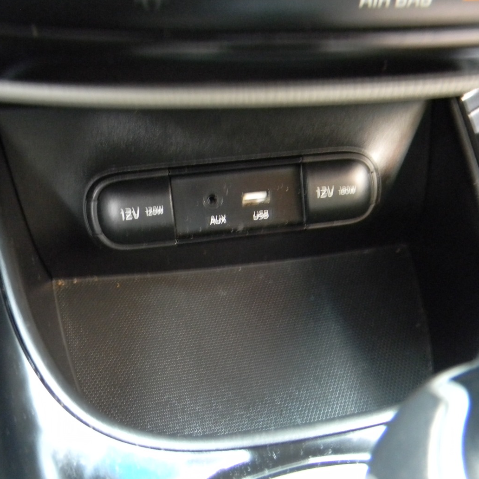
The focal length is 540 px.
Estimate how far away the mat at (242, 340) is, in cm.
21.9
